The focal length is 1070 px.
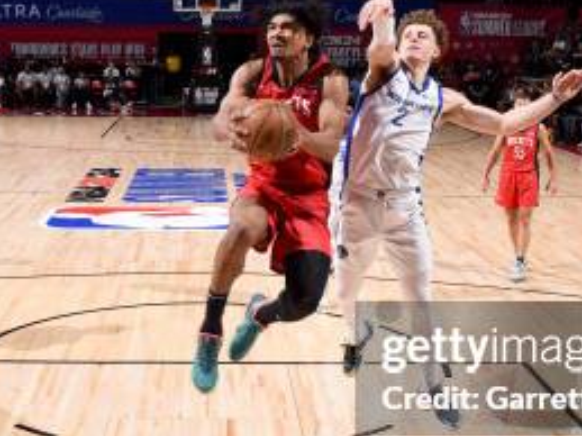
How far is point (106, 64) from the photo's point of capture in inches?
1067

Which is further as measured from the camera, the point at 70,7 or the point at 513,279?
the point at 70,7

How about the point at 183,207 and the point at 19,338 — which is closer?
the point at 19,338

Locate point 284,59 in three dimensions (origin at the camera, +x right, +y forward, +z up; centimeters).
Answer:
(-3, 473, 70)

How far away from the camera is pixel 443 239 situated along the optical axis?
38.9ft

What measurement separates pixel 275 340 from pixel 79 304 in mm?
1791

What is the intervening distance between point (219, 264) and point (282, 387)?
224cm

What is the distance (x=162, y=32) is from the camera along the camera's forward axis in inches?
1058

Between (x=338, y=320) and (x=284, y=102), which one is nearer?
(x=284, y=102)

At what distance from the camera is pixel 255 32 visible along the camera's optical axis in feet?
88.5

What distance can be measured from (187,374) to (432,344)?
1.96 metres

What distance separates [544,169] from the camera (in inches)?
688

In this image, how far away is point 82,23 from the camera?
26.1 meters

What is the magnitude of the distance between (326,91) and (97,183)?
10.9 metres

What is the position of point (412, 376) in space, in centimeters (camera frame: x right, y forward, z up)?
(77, 691, -102)

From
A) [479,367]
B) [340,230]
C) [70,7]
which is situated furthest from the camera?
[70,7]

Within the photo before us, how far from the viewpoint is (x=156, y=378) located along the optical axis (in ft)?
22.5

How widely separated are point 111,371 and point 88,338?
84 centimetres

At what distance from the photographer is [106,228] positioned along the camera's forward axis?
12.0 m

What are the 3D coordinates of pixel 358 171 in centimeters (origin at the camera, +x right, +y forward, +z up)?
(34, 549, 24)

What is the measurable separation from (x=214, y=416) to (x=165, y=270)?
3.82m

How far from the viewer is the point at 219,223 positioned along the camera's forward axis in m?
12.3

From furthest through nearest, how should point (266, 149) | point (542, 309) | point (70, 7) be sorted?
point (70, 7), point (542, 309), point (266, 149)
